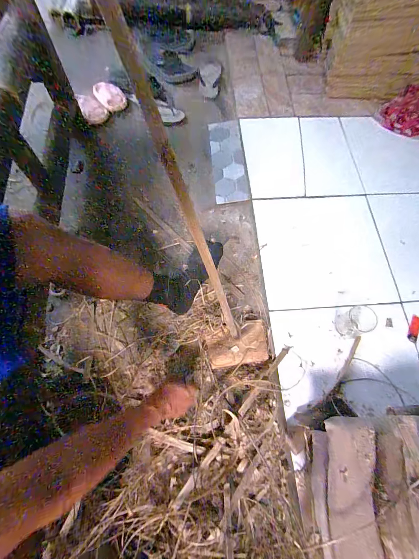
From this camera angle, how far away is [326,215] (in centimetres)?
87.2

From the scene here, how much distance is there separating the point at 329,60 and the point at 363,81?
0.15 meters

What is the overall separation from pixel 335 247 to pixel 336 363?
367 mm

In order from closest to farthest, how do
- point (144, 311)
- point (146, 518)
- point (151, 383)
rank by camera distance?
point (146, 518)
point (151, 383)
point (144, 311)

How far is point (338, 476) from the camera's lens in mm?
432

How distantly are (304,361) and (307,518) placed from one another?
34.8 cm

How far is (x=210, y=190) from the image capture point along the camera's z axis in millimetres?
950

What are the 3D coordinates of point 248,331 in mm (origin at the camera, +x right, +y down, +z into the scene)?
(107, 147, 693)

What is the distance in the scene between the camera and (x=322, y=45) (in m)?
1.09

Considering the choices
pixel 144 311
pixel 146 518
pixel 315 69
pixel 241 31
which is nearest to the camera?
pixel 146 518

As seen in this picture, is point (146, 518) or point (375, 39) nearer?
point (146, 518)

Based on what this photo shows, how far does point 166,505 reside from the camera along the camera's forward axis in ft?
1.68

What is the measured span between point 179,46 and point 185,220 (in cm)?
91.1

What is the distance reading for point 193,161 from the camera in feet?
3.40

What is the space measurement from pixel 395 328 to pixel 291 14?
126.3 centimetres

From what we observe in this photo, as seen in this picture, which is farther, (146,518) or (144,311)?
(144,311)

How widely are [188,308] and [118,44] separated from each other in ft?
3.99

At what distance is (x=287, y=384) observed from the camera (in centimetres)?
63.5

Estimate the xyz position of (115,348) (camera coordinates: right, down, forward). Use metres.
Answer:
(-0.267, 0.202, 0.728)

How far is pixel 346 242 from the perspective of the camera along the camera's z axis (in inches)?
32.75

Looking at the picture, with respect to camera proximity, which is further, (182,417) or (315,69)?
(315,69)

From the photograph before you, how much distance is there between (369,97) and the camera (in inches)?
41.24

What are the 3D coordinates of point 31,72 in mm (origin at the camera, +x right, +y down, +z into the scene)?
(-512, -584, 851)
